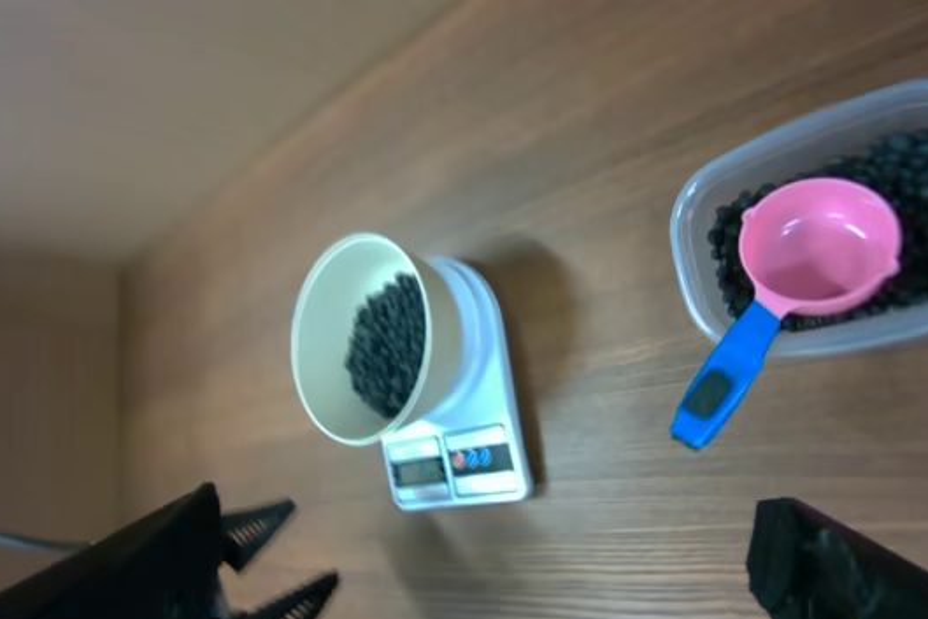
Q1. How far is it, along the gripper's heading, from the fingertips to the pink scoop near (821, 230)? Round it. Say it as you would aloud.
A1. Twenty-five centimetres

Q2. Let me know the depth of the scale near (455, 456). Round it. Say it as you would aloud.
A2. Forty-nine centimetres

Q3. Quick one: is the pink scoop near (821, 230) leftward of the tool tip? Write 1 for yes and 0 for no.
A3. 0

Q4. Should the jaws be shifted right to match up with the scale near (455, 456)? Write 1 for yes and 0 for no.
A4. 0

